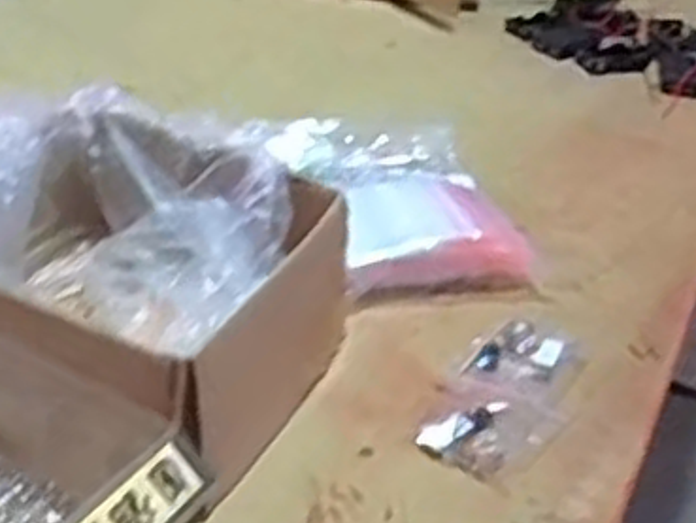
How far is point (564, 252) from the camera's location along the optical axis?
0.758m

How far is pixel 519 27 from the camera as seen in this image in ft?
3.497

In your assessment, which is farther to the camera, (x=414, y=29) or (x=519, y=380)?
(x=414, y=29)

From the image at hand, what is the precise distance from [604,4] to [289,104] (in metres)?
0.361

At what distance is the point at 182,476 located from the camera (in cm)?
45.6

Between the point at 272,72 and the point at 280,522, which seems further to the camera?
the point at 272,72

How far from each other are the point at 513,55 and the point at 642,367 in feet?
1.454

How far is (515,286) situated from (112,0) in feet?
1.730

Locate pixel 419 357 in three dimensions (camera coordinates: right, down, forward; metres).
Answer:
(0.039, 0.053, 0.645)

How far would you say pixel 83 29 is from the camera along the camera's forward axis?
3.303ft

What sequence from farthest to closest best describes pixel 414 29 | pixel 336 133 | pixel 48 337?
pixel 414 29, pixel 336 133, pixel 48 337

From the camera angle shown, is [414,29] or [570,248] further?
[414,29]

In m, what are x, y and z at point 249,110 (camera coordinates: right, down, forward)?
(-0.077, -0.119, 0.923)

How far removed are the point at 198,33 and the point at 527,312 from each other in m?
0.468

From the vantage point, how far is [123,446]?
0.483 metres

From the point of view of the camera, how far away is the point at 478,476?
567 mm

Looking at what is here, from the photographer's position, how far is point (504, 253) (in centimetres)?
70.6

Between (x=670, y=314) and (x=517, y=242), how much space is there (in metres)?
0.099

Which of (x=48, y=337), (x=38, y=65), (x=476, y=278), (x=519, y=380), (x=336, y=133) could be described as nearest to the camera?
(x=48, y=337)

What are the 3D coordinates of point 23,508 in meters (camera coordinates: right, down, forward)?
(-0.140, 0.107, 0.504)

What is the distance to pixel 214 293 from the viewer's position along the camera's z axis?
1.972 ft

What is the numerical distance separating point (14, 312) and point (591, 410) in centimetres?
29.7

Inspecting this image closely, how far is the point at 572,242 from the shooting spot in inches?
30.36
